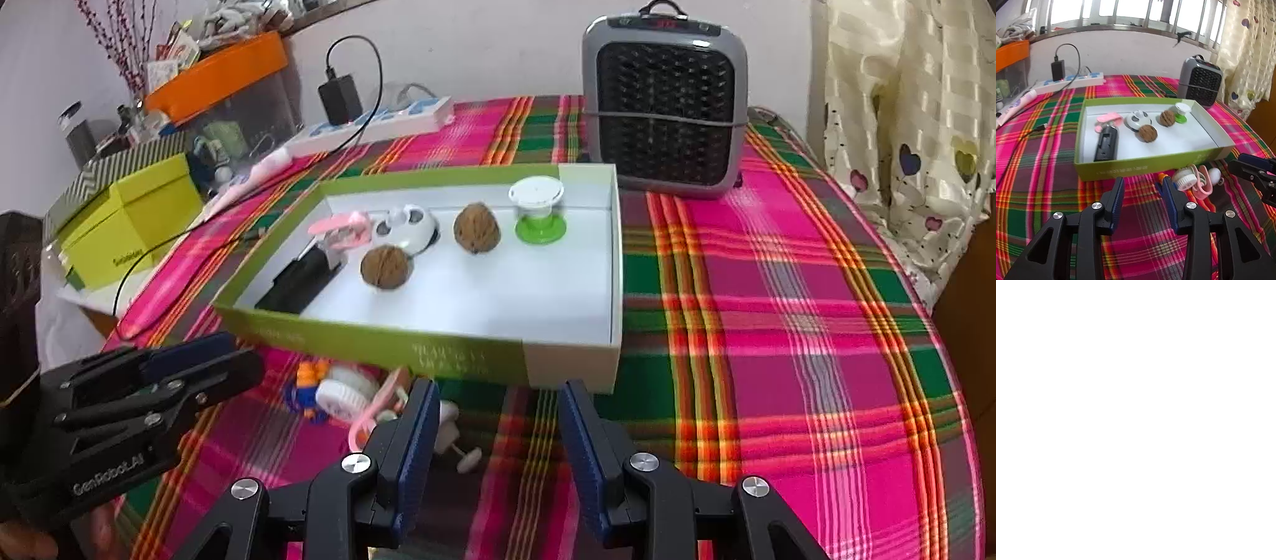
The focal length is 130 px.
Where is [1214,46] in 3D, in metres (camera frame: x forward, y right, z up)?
(0.508, 0.431, 0.540)

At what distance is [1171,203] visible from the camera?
8.0 cm

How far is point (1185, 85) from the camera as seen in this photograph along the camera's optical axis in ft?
0.921

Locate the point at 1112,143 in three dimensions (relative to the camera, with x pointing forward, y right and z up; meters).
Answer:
(0.168, -0.029, -0.004)

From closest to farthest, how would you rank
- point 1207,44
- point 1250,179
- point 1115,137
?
point 1250,179, point 1115,137, point 1207,44

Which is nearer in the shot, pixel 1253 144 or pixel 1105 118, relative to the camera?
pixel 1105 118

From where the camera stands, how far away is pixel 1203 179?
0.483ft

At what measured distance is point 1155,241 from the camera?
4.05 inches

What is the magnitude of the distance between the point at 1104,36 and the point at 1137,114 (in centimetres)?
43.9

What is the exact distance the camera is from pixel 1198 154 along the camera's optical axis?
160mm

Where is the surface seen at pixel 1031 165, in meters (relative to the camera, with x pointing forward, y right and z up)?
(0.149, -0.156, -0.035)

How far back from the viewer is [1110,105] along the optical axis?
9.47 inches

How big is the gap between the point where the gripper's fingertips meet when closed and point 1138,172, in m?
0.027

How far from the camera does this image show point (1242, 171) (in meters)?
0.112

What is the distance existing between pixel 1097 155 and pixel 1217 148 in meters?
0.163

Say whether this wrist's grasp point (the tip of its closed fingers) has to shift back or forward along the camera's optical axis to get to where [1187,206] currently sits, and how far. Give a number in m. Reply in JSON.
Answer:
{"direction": "back", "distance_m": 0.057}

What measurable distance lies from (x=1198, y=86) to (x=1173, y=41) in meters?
0.381

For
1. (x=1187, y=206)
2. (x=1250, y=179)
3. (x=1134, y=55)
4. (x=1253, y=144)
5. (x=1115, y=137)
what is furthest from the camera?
(x=1134, y=55)

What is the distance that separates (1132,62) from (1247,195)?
0.598 meters

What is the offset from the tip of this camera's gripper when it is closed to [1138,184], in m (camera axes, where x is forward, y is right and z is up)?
(0.023, -0.004, -0.012)

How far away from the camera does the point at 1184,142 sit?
0.216 meters

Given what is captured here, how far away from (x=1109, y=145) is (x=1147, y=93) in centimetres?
24.5

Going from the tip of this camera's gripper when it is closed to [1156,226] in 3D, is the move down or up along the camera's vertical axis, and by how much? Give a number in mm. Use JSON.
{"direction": "down", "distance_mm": 49}

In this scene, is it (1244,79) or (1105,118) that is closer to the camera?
(1105,118)

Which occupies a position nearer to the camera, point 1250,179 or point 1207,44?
point 1250,179

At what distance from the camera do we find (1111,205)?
0.253 ft

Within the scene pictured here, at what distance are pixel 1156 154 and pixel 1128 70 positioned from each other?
479 millimetres
